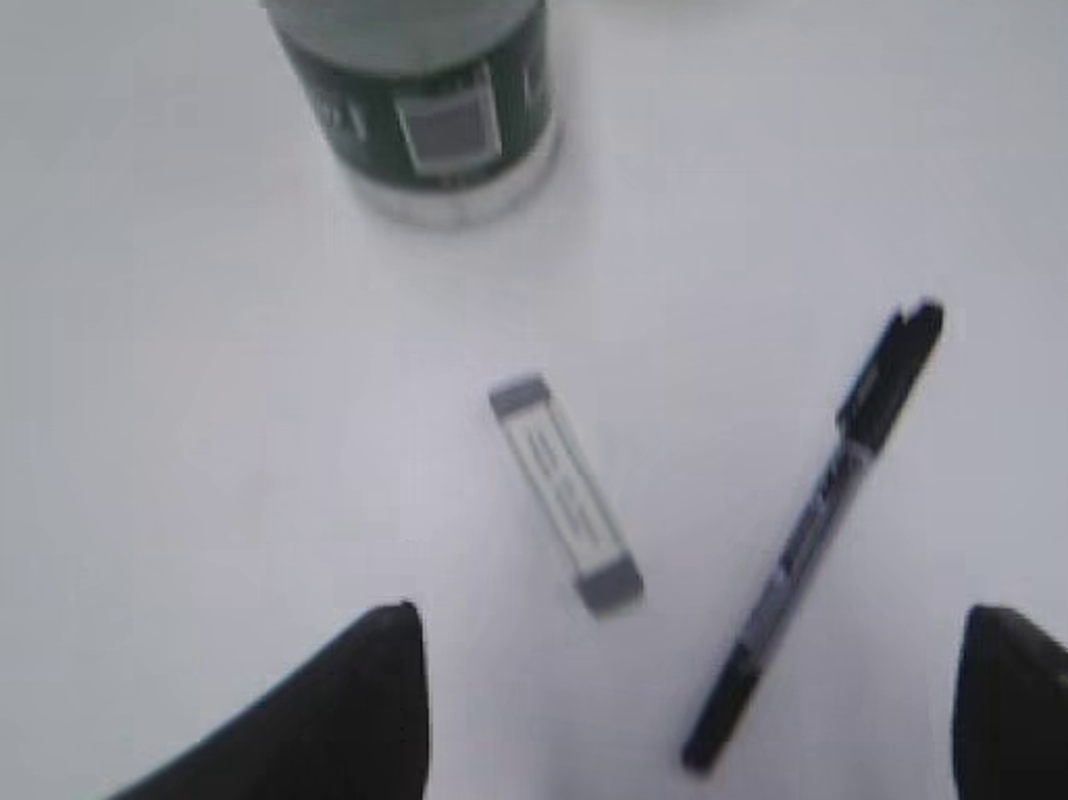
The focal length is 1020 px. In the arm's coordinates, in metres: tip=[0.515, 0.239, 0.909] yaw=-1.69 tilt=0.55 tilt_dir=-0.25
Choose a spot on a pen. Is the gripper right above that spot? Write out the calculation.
Pen: at (877, 398)
Spot straight below the gripper: (633, 630)
Gap right in the picture: about 0.061 m
Gap up in the picture: about 0.059 m
Picture right, in the arm's axes = (cos(yaw), sin(yaw)) = (cos(-1.69), sin(-1.69)) = (-0.119, -0.993)
Picture up, in the arm's axes = (-sin(yaw), cos(yaw)) = (0.993, -0.119)
Move = gap right * picture right + gap up * picture up = 0.061 * (-0.119, -0.993) + 0.059 * (0.993, -0.119) = (0.051, -0.068) m
Target = tip + move = (0.515, 0.239) + (0.051, -0.068) = (0.566, 0.171) m
Distance to move = sqrt(0.051^2 + (-0.068)^2) = 0.085 m
Lined up (within 0.02 m)? 0.085 >= 0.02, so no
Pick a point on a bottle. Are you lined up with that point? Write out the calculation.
Bottle: at (413, 40)
Spot straight below the gripper: (633, 630)
Gap right in the picture: about -0.048 m
Gap up in the picture: about 0.114 m
Picture right, in the arm's axes = (cos(yaw), sin(yaw)) = (cos(-1.69), sin(-1.69)) = (-0.119, -0.993)
Picture up, in the arm's axes = (-sin(yaw), cos(yaw)) = (0.993, -0.119)
Move = gap right * picture right + gap up * picture up = -0.048 * (-0.119, -0.993) + 0.114 * (0.993, -0.119) = (0.119, 0.034) m
Target = tip + move = (0.515, 0.239) + (0.119, 0.034) = (0.634, 0.273) m
Distance to move = sqrt(0.119^2 + 0.034^2) = 0.124 m
Lined up (within 0.02 m)? 0.124 >= 0.02, so no
